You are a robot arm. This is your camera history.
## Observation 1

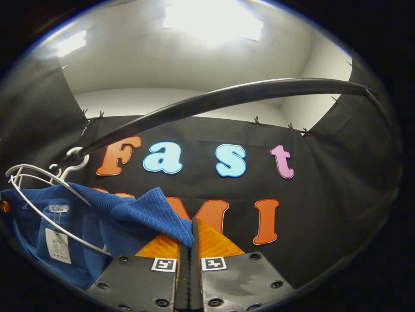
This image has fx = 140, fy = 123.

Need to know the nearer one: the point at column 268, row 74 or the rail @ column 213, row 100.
the rail @ column 213, row 100

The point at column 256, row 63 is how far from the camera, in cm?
132.9 cm

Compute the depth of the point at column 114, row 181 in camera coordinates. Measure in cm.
68.0 cm

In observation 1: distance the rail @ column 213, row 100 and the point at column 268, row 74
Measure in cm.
194.6 cm

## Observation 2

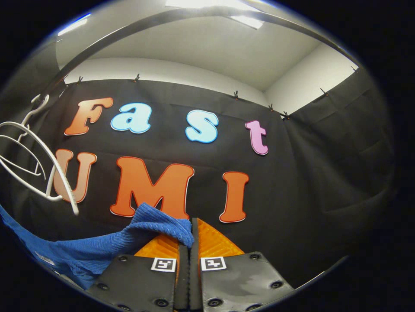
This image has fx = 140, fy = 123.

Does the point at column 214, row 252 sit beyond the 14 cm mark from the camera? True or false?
false

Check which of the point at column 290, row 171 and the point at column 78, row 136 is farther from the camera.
the point at column 290, row 171

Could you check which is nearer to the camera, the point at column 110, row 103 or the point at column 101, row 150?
the point at column 101, row 150

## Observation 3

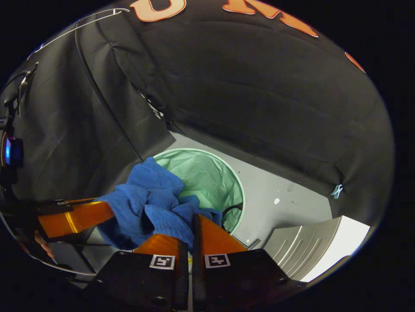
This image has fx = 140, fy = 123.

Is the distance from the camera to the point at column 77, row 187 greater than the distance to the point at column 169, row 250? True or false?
true

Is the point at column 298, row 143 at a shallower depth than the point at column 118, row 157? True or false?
true

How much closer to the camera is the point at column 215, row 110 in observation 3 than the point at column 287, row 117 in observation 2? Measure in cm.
44.9 cm

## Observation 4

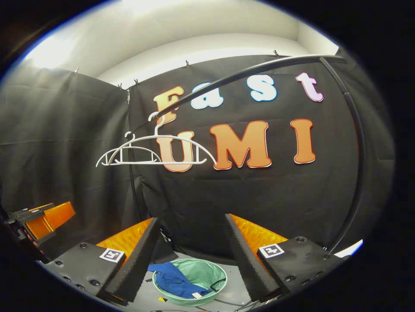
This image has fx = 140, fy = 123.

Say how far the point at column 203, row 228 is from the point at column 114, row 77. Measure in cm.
259.2 cm

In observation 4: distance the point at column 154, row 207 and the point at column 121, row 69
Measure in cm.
230.9 cm

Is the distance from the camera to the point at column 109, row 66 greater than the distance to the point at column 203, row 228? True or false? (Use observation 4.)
true

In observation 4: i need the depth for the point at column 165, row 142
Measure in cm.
106.1 cm

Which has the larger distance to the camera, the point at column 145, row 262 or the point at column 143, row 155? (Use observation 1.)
the point at column 143, row 155

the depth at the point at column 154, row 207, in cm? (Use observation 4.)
117.1 cm

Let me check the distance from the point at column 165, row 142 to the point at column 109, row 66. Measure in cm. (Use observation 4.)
202.7 cm

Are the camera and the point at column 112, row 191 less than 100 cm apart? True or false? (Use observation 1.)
true

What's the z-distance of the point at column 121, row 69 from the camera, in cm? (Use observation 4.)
148.5 cm

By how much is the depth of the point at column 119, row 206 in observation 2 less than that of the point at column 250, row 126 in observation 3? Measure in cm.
19.7 cm

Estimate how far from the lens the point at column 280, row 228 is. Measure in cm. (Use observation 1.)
63.3 cm

